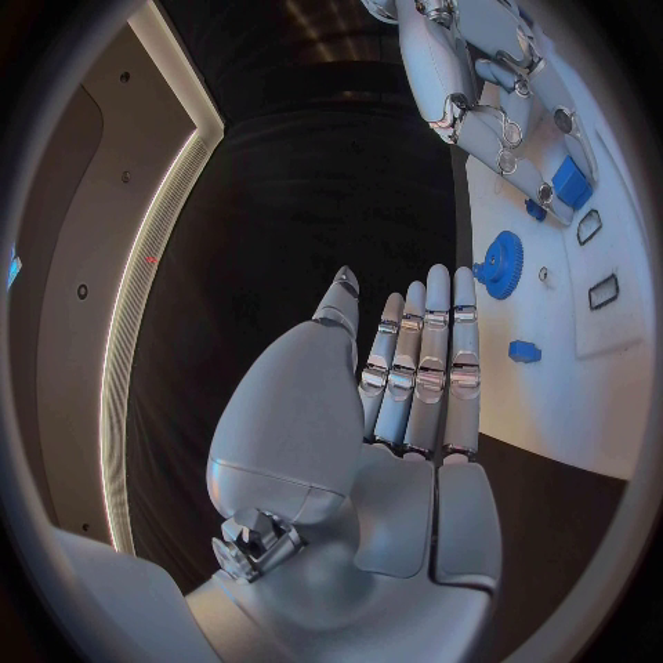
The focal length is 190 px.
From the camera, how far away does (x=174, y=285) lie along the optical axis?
2.538 ft

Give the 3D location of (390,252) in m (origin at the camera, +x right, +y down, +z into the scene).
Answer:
(0.193, -0.230, 0.618)

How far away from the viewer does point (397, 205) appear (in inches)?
24.98

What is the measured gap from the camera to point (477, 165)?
214 mm

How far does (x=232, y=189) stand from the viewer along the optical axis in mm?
784

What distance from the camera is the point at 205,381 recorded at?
668mm

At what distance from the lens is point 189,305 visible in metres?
0.732

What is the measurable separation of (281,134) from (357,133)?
0.427 metres

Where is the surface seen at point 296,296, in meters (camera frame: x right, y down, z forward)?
(-0.137, -0.106, 0.648)

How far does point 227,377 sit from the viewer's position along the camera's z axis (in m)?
0.655

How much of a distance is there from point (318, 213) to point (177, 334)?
31.69 inches

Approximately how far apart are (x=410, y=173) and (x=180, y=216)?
132.4 centimetres

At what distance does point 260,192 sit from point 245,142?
46.2 centimetres

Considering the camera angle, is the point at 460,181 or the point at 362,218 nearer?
the point at 460,181

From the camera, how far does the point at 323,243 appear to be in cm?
65.7

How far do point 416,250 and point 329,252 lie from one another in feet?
1.025

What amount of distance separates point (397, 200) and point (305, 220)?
363mm

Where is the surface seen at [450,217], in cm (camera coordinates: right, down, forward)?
(45.4, -36.5, 59.6)

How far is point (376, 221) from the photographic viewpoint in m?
0.638

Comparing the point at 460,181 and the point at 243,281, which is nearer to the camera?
the point at 460,181

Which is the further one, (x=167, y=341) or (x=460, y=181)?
(x=167, y=341)
